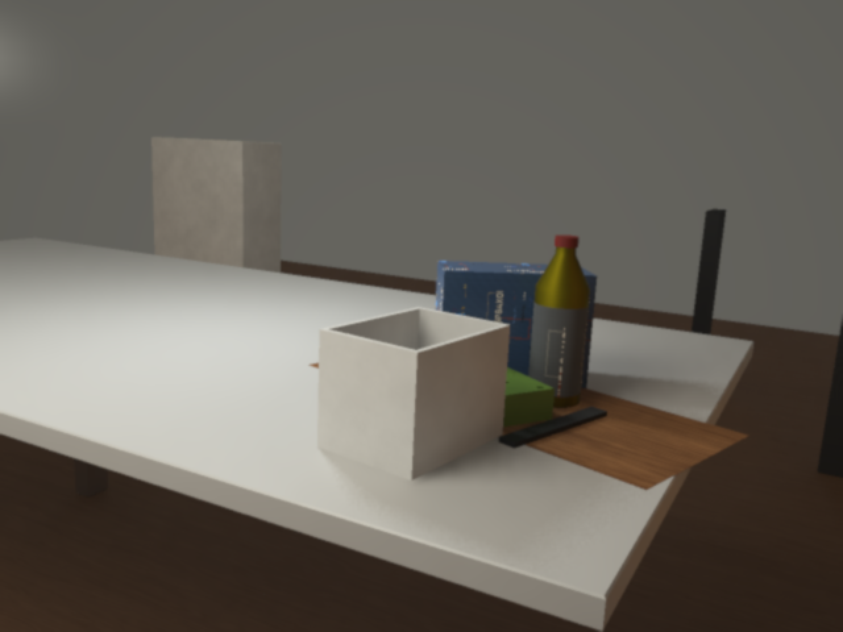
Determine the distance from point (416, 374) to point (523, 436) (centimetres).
20
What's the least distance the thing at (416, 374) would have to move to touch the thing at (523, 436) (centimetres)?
1
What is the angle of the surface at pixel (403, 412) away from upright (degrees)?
0
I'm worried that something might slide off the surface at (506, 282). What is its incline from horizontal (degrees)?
90
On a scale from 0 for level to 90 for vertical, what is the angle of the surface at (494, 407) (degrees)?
90
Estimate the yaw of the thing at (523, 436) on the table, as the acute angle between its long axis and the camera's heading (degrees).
46
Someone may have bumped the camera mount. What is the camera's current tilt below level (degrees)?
12
